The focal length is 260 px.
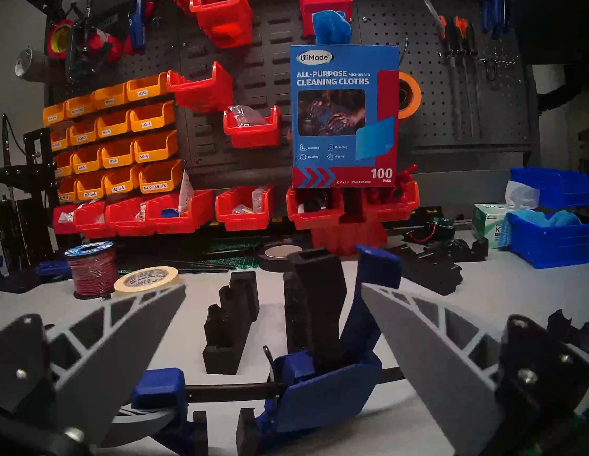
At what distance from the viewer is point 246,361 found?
0.878 ft

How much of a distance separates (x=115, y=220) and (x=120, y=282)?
0.544 ft

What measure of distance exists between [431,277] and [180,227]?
1.522 feet

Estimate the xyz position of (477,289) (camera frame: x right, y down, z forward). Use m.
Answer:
(0.279, 0.094, 0.372)

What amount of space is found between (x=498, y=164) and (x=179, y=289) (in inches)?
32.51

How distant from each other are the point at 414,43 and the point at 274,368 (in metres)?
0.74

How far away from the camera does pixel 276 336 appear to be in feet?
1.01

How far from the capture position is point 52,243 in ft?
1.94

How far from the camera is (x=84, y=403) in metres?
0.05

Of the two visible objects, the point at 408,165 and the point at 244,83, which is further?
the point at 408,165

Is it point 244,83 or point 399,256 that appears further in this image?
point 244,83

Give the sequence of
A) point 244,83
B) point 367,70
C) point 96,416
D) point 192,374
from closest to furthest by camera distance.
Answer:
1. point 96,416
2. point 192,374
3. point 367,70
4. point 244,83

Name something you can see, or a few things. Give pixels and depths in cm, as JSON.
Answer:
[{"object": "blue clamp", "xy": [323, 397], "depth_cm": 15.5}]

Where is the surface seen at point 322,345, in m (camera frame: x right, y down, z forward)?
(0.018, 0.071, 0.153)

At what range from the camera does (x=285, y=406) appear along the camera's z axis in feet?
0.48

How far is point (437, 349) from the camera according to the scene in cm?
6.5

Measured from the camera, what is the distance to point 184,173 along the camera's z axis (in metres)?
0.53

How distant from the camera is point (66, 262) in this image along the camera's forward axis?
0.51 m
